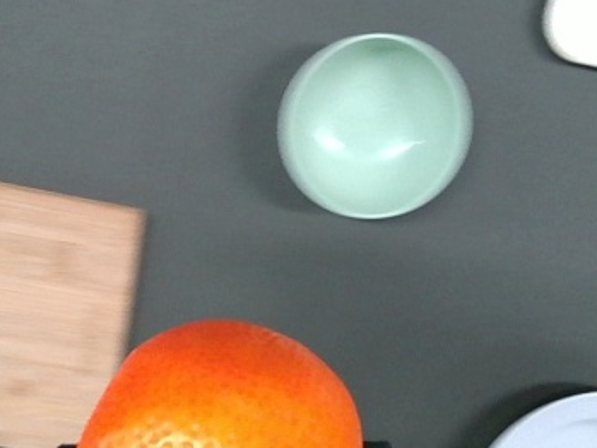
Input: Looking at this photo, what's the depth of pixel <216, 36>? Answer in a sentence.
Output: I'd say 51.9 centimeters.
Input: Looking at this photo, what's the depth of pixel <556, 397>? Answer in a sentence.
Output: I'd say 62.2 centimeters.
Input: Looking at this photo, what's the depth of pixel <353, 72>? Answer in a sentence.
Output: I'd say 52.3 centimeters.
Input: Looking at this photo, what's the depth of pixel <462, 260>? Answer in a sentence.
Output: I'd say 58.1 centimeters.
Input: Looking at this photo, what's the depth of pixel <207, 284>? Answer in a sentence.
Output: I'd say 56.7 centimeters.
Input: Looking at this photo, what's the depth of pixel <286, 139>? Answer in a sentence.
Output: I'd say 49.8 centimeters.
Input: distance from pixel <216, 36> to pixel <556, 397>? Tell me briefly.
Output: Roughly 44.6 centimeters.
Input: How far does pixel <353, 72> sit from pixel <462, 260>? Tell me briefly.
Output: Straight line: 18.9 centimeters.
